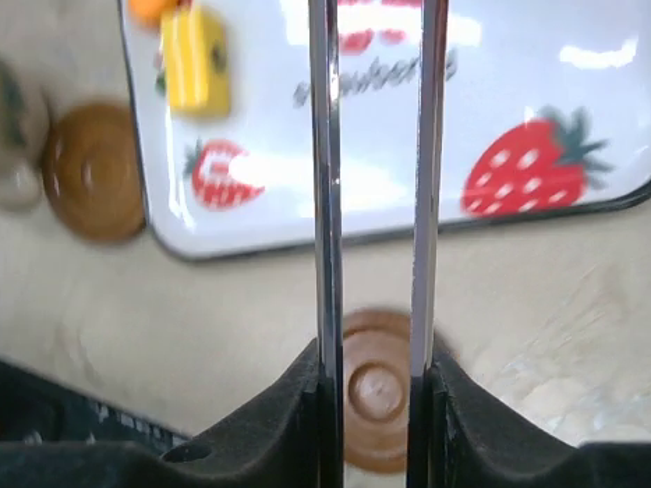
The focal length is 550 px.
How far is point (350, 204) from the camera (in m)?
0.361
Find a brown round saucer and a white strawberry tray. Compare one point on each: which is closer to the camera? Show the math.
Brown round saucer: pixel (89, 169), depth ≈ 41.9 cm
White strawberry tray: pixel (568, 116), depth ≈ 31.8 cm
Depths: 31.8 < 41.9
Closer: white strawberry tray
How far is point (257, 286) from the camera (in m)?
0.391
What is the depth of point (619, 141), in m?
0.310
